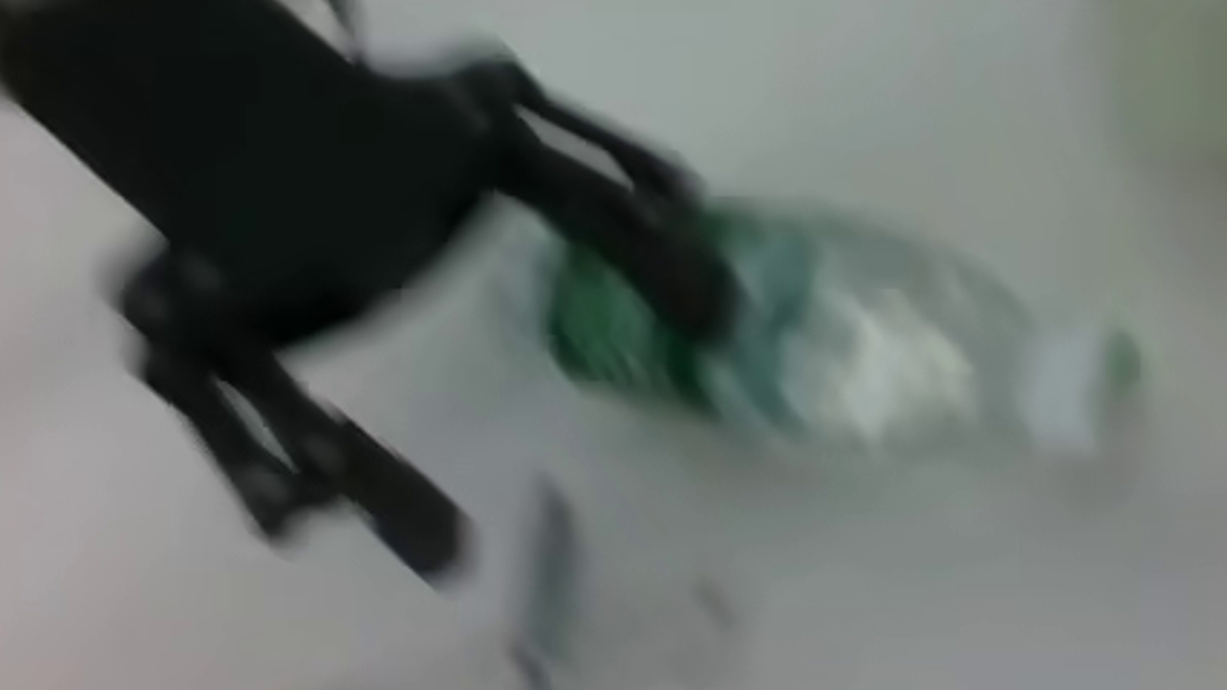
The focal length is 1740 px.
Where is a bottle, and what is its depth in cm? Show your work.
Pixel: (876, 345)
Edges: (821, 443), (860, 221)
Size in the image = √((860 − 821)² + (443 − 221)²) = 225 px
True size ≈ 5.4 cm
Depth = focal length × true size ÷ size in the image = 1740 × 5.4 ÷ 225 = 41.8 cm
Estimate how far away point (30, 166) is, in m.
0.691
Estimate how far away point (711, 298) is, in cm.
39.7
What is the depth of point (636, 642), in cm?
42.3
